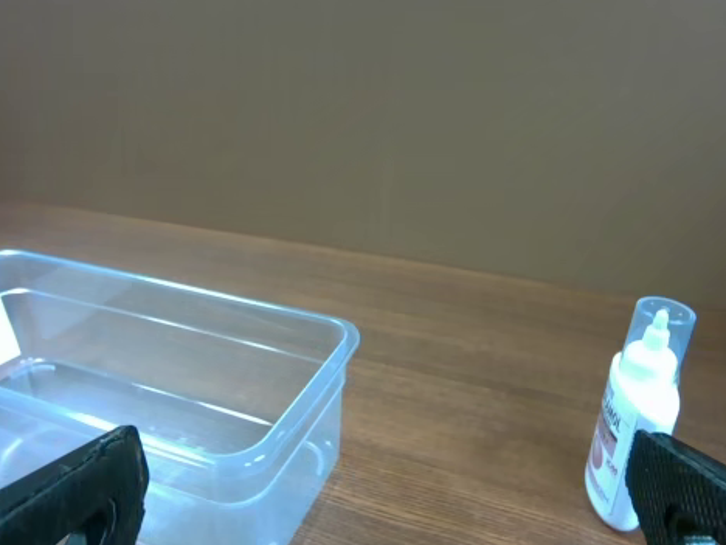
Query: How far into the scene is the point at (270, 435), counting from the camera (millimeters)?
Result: 220 millimeters
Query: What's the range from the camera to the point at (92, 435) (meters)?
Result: 0.232 meters
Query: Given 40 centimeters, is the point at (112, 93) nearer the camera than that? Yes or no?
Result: no
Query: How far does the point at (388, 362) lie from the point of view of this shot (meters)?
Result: 0.451 meters
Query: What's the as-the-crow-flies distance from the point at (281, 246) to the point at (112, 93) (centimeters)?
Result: 32.1 centimeters
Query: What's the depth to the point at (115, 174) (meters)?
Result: 0.782 meters
